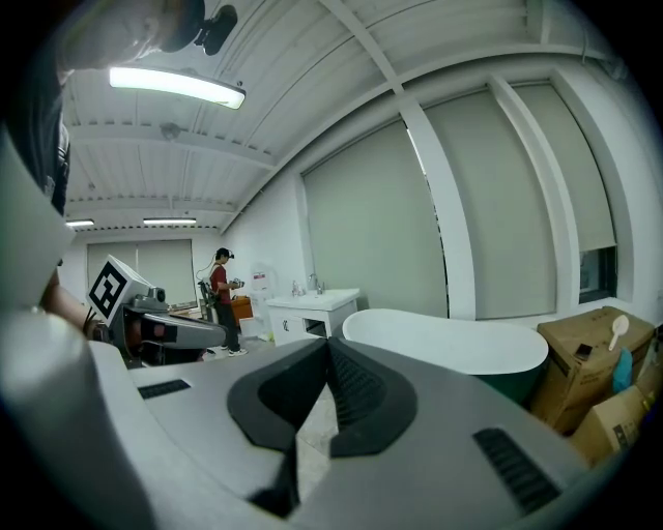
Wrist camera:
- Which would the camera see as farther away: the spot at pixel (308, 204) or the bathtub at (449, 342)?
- The spot at pixel (308, 204)
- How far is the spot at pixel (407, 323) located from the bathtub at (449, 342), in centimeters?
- 36.3 centimeters
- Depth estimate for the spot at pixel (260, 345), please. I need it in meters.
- 2.254 meters
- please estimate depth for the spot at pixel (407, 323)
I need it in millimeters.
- 1168 millimeters
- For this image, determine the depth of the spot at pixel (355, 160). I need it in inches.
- 65.5 inches
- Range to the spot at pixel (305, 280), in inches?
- 83.6 inches
